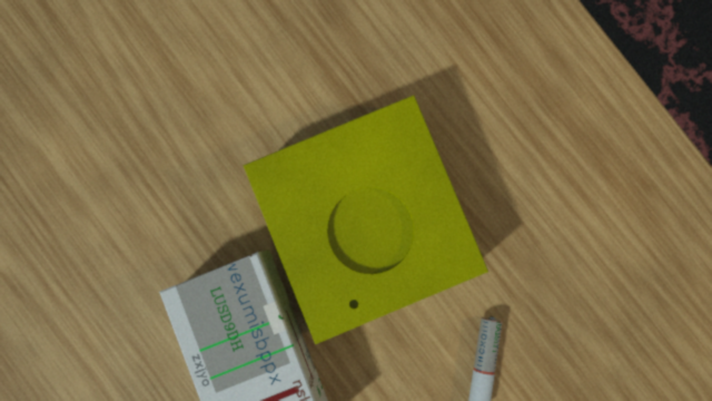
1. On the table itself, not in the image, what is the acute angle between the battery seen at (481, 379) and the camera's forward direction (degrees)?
roughly 9 degrees
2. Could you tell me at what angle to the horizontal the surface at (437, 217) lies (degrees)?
roughly 0 degrees
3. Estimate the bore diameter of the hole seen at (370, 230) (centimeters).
roughly 4 centimetres
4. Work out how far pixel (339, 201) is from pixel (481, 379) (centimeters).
roughly 11 centimetres
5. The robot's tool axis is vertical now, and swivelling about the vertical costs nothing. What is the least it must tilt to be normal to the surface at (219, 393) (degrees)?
roughly 0 degrees
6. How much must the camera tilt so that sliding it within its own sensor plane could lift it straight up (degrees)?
roughly 87 degrees
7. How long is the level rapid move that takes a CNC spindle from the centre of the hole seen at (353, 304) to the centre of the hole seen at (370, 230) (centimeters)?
roughly 3 centimetres
